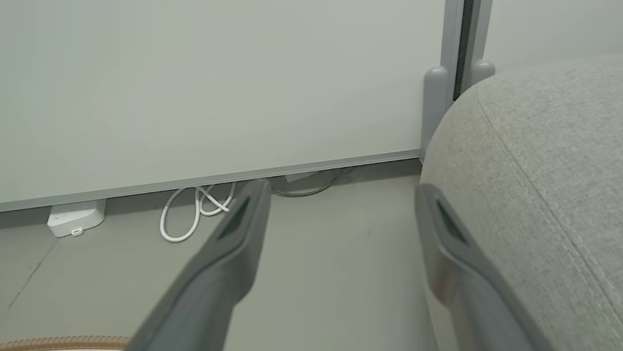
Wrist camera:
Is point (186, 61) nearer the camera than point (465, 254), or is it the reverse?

Point (465, 254).

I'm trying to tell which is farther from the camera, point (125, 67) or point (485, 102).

Point (125, 67).

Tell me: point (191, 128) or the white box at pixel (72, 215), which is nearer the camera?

Point (191, 128).

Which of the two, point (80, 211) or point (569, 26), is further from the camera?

Point (80, 211).

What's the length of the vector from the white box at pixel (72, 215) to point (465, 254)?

32.8 in.

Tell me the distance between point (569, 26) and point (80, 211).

37.0 in.

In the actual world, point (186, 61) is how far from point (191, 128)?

4.6 in.

